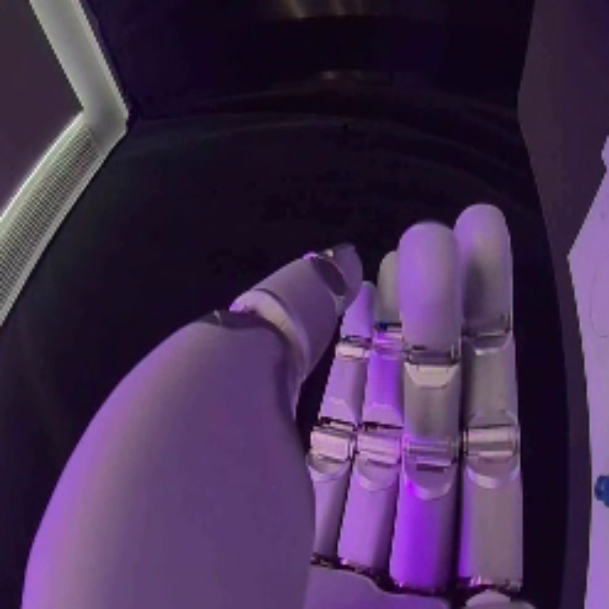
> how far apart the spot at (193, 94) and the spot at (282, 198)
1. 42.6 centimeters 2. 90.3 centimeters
2
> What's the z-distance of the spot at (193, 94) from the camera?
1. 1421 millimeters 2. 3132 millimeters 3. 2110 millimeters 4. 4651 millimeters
1
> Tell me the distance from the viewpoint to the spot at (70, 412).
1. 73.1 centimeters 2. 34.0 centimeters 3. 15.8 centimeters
1
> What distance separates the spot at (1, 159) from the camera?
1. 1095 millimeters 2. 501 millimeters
1
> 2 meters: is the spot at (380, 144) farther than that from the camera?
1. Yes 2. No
2
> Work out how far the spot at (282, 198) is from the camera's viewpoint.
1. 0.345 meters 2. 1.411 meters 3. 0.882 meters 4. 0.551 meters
3
